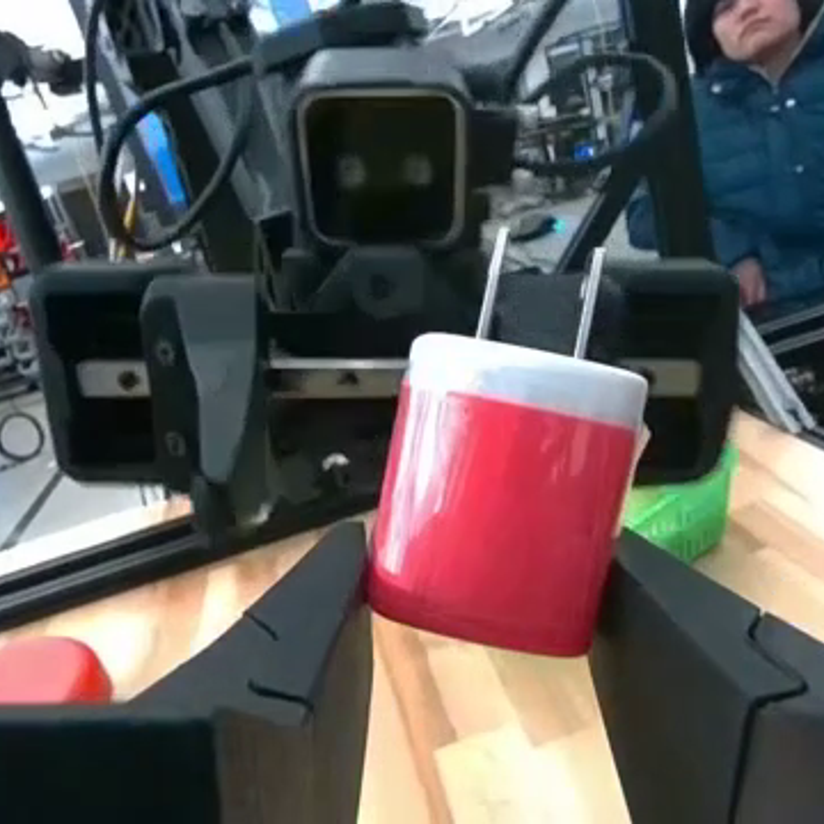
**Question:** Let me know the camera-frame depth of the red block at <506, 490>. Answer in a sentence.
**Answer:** The red block at <506, 490> lies at roughly 81mm from the camera.

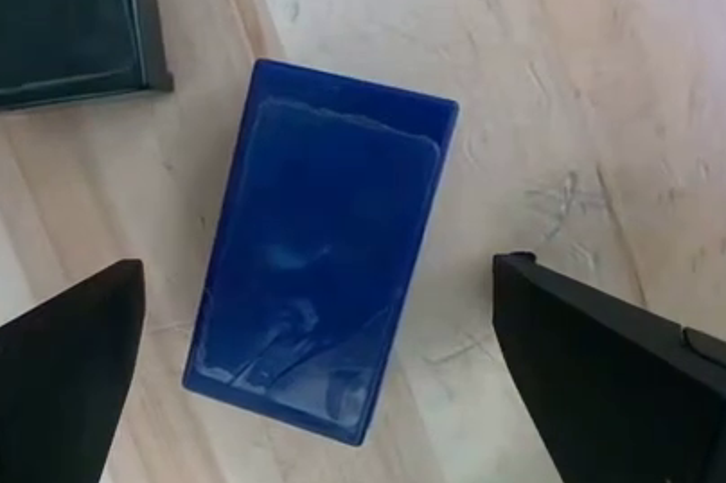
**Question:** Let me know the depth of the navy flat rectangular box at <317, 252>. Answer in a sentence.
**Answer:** The navy flat rectangular box at <317, 252> lies at roughly 98mm from the camera.

